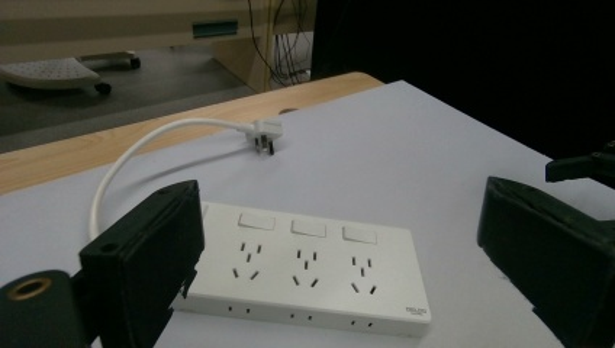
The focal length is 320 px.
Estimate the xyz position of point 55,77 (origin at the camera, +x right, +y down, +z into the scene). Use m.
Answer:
(-1.153, -0.442, 1.427)

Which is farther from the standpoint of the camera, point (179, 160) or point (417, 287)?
point (179, 160)

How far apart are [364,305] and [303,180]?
161 mm

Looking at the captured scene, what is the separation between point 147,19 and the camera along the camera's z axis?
3.980 ft

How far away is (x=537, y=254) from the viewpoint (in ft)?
0.24

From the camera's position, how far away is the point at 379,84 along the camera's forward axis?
2.054 feet

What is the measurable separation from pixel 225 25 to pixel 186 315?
1.45m

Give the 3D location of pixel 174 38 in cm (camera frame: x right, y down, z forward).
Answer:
(-56.0, -57.1, 131.5)

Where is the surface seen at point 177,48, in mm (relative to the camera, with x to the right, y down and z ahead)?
(-891, -860, 2143)

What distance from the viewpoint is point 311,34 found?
6.101 ft

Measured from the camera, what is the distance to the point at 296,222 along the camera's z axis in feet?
0.88

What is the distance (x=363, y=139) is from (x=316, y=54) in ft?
3.80

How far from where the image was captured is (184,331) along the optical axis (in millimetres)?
215

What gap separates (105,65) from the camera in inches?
71.64

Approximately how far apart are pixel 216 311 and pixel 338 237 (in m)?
0.11

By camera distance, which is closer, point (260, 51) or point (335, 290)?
point (335, 290)

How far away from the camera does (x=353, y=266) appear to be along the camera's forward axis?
246 millimetres

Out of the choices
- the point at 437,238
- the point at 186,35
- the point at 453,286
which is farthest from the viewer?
the point at 186,35

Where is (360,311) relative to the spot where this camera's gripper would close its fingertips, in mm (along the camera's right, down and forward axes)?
(27, 88, 106)

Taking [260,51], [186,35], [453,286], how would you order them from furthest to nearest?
[260,51]
[186,35]
[453,286]

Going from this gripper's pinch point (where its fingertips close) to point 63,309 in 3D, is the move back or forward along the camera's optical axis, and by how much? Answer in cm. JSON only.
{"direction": "back", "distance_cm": 6.1}

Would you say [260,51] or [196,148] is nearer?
[196,148]

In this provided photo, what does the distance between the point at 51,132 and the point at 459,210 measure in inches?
62.97

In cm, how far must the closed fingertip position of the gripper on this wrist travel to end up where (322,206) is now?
21.2

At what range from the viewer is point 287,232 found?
26.1 centimetres

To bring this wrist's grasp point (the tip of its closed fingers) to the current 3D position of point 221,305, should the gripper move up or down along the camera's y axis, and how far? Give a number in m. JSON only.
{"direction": "down", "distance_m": 0.083}

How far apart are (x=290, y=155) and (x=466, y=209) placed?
0.21 metres
